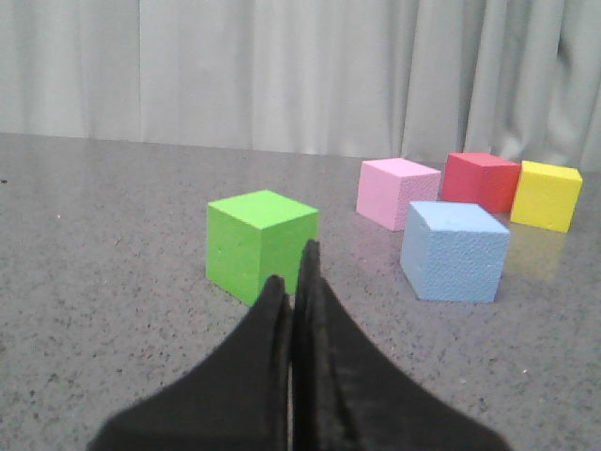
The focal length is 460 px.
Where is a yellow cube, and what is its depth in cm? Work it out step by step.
Position in the image: (547, 192)
Edge pixels: (540, 226), (553, 165)
Size in pixels = √((553 - 540)² + (226 - 165)²) = 62 px
Physical size ≈ 7.4 cm
Distance = focal length × physical size / size in pixels = 460 × 7.4 / 62 = 54.9 cm
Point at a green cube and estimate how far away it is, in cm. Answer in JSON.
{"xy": [259, 230], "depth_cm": 30.8}
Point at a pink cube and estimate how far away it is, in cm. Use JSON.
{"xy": [391, 182], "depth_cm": 48.1}
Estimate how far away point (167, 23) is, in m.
0.73
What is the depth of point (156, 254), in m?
0.40
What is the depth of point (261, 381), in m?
0.07
